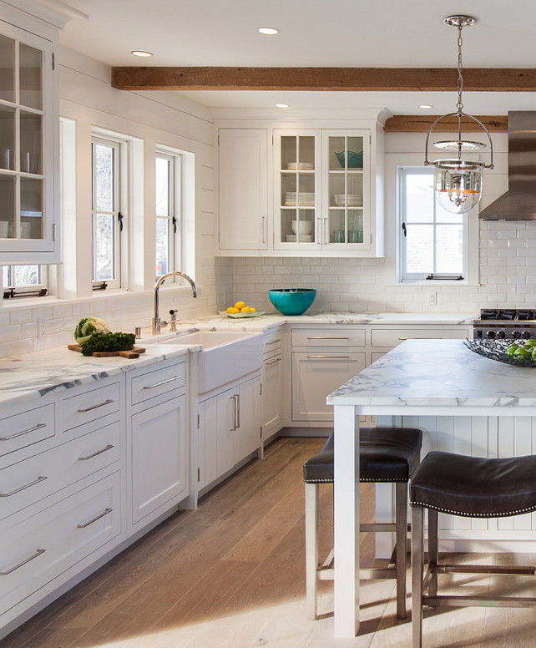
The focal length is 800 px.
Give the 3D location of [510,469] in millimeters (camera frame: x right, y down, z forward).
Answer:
(856, 514, 2811)

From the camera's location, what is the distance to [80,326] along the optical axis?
405cm

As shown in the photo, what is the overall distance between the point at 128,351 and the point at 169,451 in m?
0.59

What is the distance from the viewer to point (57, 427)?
3047mm

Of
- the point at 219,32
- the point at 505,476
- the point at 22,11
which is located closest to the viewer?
the point at 505,476

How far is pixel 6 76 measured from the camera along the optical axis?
3.29 metres

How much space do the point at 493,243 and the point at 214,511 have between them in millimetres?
3629

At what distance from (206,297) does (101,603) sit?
11.4 feet

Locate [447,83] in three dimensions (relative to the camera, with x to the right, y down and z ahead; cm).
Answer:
(109, -145, 481)

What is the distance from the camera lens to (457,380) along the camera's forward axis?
3.05 meters

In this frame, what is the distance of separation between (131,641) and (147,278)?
288cm

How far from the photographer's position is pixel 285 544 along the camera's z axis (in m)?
3.85

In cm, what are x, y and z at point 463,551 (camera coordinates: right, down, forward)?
(88, 103, 359)

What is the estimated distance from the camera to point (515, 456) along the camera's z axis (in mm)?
3473

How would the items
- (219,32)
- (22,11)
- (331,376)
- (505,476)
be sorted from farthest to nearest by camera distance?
1. (331,376)
2. (219,32)
3. (22,11)
4. (505,476)

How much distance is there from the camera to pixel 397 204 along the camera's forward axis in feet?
22.4

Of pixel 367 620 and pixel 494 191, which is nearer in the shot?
pixel 367 620

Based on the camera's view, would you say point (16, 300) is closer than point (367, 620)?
No

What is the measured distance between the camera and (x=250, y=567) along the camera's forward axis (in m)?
3.56

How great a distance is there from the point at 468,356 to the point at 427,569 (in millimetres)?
1030

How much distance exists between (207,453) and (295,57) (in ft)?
7.69

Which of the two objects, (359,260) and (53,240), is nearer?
(53,240)

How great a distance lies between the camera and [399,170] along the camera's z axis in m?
6.83
